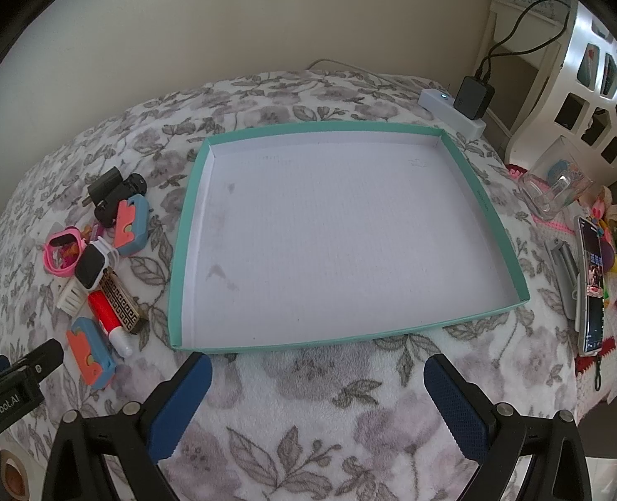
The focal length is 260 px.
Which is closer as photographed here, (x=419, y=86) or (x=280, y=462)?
(x=280, y=462)

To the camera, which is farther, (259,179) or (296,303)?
(259,179)

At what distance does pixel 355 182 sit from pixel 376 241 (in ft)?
0.232

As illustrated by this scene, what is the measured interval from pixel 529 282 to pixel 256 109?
40.7cm

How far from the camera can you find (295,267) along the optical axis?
0.664 ft

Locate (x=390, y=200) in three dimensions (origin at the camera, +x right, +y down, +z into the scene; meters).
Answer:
(0.078, -0.049, 0.236)

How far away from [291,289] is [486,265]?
18.3 cm

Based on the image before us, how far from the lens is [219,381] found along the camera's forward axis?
0.527 ft

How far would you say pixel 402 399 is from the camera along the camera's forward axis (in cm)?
15.0

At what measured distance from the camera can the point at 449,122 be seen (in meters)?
0.320

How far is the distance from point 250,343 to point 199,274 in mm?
74

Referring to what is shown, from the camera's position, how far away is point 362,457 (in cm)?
13.0

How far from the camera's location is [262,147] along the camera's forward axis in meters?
0.277

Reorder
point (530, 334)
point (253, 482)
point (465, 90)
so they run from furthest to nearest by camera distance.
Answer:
point (465, 90), point (530, 334), point (253, 482)

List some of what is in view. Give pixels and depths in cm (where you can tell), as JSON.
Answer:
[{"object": "clear glass", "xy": [556, 189]}, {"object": "teal-rimmed empty tray", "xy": [177, 277], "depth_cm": 17.6}, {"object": "black adapter", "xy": [471, 101], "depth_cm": 27.0}, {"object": "phone", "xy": [592, 277]}]

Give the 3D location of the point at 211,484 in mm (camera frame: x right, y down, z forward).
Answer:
(-74, 166, 117)

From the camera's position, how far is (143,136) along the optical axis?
32.5 cm

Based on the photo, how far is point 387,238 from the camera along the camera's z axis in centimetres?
21.4
